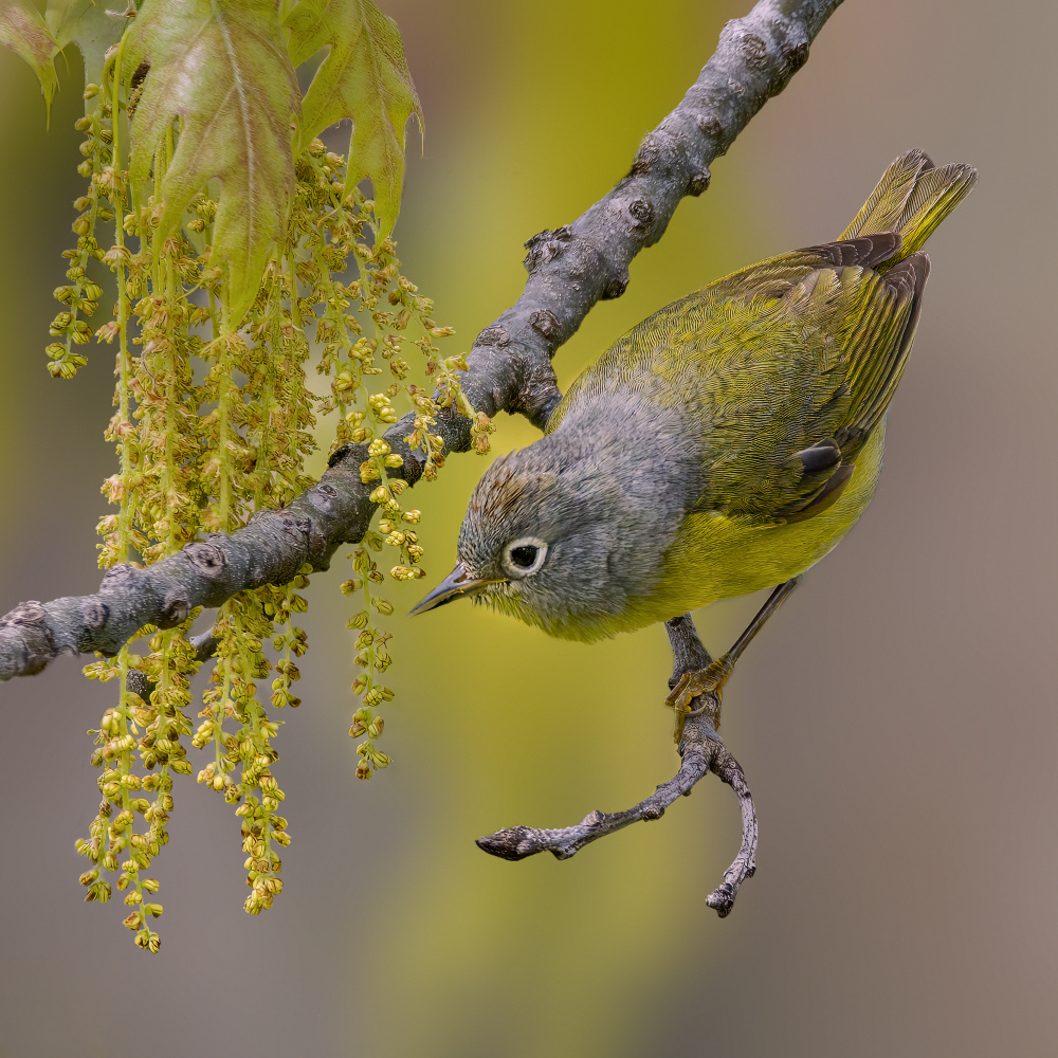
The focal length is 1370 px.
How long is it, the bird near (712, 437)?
Probably 10.8 cm.
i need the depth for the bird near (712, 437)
I'd say 20.5 cm.
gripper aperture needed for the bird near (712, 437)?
4.5 cm or so.
